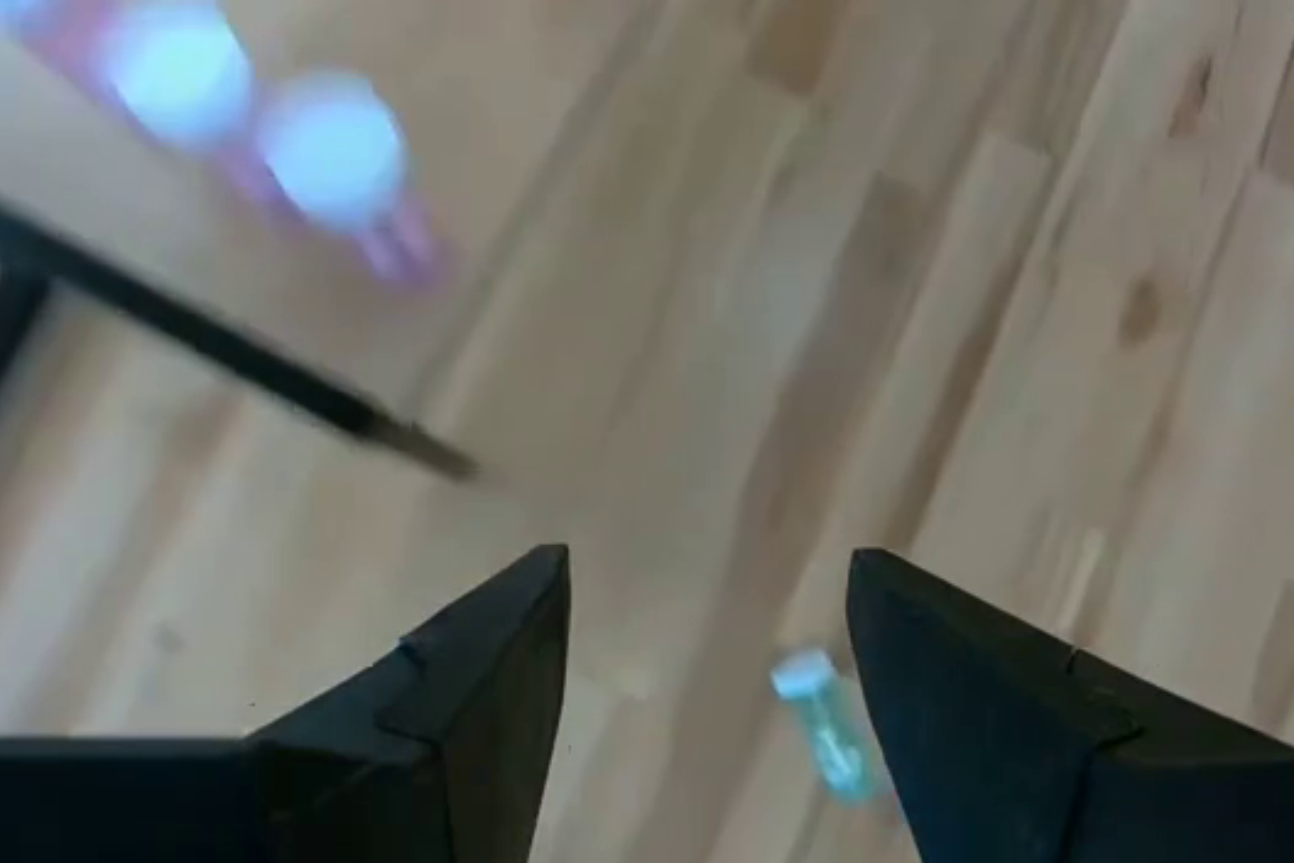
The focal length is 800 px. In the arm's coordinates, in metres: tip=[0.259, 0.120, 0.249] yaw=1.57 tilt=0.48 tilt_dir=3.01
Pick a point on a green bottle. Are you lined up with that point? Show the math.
Green bottle: at (807, 685)
Spot straight below the gripper: (639, 559)
Gap right in the image ≈ 0.080 m
Gap up in the image ≈ -0.060 m
Image right, in the arm's axes = (cos(yaw), sin(yaw)) = (cos(1.57), sin(1.57)) = (0.001, 1.000)
Image up, in the arm's axes = (-sin(yaw), cos(yaw)) = (-1.000, 0.001)
Move = gap right × image right + gap up × image up = 0.080 × (0.001, 1.000) + (-0.060) × (-1.000, 0.001) = (0.060, 0.080) m
New position = tip + move = (0.259, 0.120) + (0.060, 0.080) = (0.319, 0.200) m
Distance to move = √(0.060² + 0.080²) = 0.100 m
Lined up (within 0.02 m)? 0.100 ≥ 0.02, so no
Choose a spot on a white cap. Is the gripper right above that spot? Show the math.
White cap: at (334, 145)
Spot straight below the gripper: (639, 559)
Gap right in the image ≈ -0.071 m
Gap up in the image ≈ 0.086 m
Image right, in the arm's axes = (cos(yaw), sin(yaw)) = (cos(1.57), sin(1.57)) = (0.001, 1.000)
Image up, in the arm's axes = (-sin(yaw), cos(yaw)) = (-1.000, 0.001)
Move = gap right × image right + gap up × image up = -0.071 × (0.001, 1.000) + 0.086 × (-1.000, 0.001) = (-0.086, -0.071) m
New position = tip + move = (0.259, 0.120) + (-0.086, -0.071) = (0.173, 0.049) m
Distance to move = √((-0.086)² + (-0.071)²) = 0.112 m
Lined up (within 0.02 m)? 0.112 ≥ 0.02, so no
